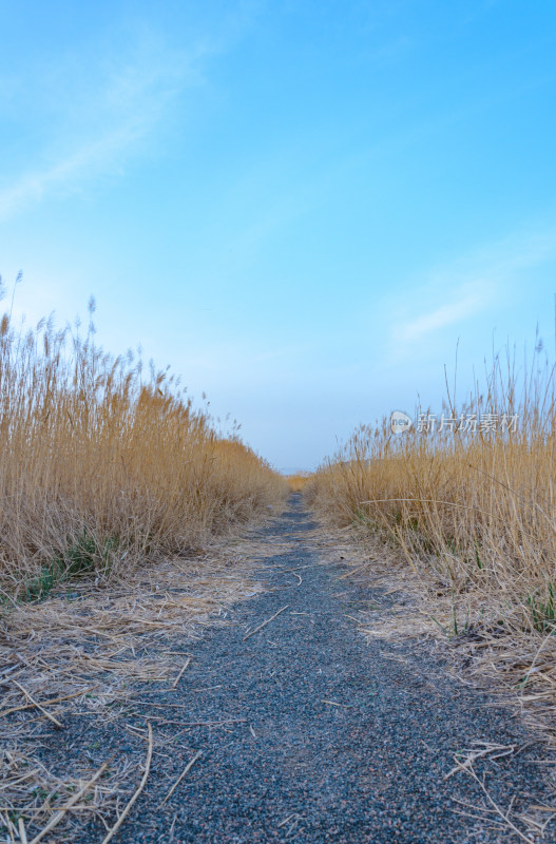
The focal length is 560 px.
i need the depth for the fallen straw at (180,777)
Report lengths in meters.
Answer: 1.75
